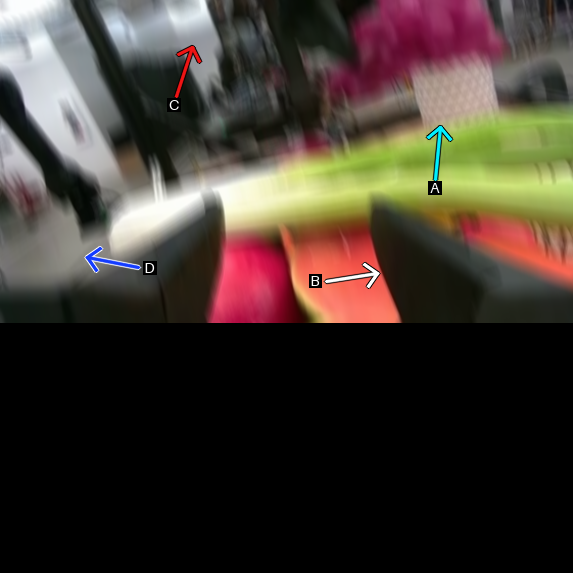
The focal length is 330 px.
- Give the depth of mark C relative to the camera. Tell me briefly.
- Around 521.1 centimeters.
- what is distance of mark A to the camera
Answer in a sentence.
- It's about 63.3 centimeters away.
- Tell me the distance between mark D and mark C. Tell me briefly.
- About 346.9 centimeters apart.
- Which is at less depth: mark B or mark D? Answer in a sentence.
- That's mark B.
